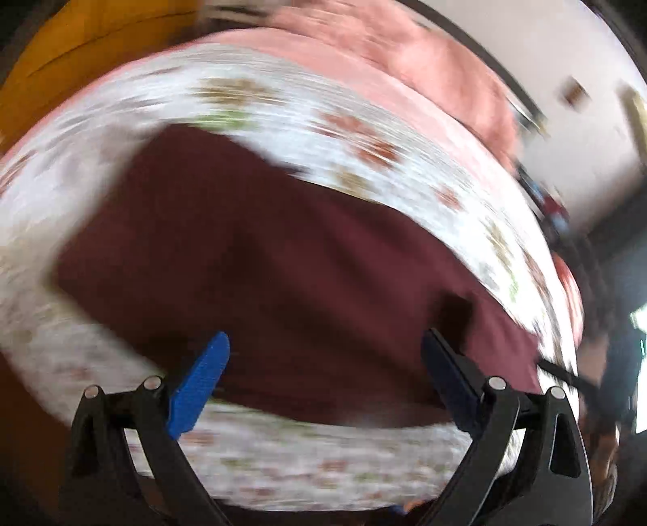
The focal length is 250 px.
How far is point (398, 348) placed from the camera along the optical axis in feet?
0.68

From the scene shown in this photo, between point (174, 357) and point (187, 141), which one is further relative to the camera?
point (187, 141)

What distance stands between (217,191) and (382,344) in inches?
7.59

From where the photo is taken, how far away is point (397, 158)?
38.8cm

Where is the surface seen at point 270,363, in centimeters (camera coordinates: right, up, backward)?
(-3.7, -6.5, -15.7)

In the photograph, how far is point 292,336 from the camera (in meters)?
0.17

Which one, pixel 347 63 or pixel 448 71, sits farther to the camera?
pixel 448 71

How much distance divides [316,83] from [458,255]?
428 millimetres

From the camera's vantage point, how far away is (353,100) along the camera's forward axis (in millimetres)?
445

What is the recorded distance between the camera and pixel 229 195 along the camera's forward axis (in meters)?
0.20

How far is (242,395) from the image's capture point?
14.0cm

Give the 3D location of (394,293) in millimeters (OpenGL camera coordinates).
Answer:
(66, -25, -232)

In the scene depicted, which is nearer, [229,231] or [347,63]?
[229,231]

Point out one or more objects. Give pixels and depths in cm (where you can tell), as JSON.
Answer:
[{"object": "white wall", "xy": [566, 48]}, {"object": "floral bedspread", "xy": [364, 134], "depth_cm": 37.6}]

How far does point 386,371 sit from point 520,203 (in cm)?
116.0

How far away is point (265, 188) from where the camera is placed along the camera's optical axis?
216 mm

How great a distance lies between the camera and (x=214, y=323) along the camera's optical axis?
0.15 metres

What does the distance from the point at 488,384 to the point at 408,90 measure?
114.9 cm
